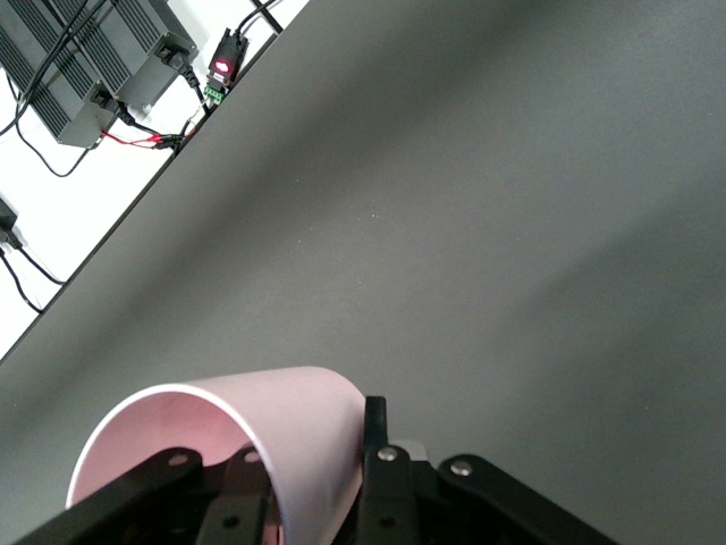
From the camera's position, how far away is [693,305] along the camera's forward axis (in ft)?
1.371

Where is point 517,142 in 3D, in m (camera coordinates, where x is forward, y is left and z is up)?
(0.453, -0.157, 0.136)

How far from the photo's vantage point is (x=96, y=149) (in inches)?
24.76

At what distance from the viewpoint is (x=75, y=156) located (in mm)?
642

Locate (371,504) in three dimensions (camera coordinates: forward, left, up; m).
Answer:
(0.093, -0.001, -0.049)

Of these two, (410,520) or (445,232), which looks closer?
(410,520)

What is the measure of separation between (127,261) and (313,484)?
608mm

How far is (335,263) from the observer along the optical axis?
52.7cm

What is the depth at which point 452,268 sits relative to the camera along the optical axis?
0.485 m

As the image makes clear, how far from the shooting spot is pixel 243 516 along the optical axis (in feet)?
0.294

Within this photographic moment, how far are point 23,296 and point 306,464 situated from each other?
0.802m

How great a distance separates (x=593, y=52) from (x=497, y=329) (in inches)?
11.50

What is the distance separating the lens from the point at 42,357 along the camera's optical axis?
2.277ft

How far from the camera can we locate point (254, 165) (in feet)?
1.792

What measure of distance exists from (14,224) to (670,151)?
902 millimetres

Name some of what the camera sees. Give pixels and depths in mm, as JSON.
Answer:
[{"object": "cup", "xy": [297, 419], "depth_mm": 124}]

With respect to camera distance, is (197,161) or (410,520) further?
(197,161)
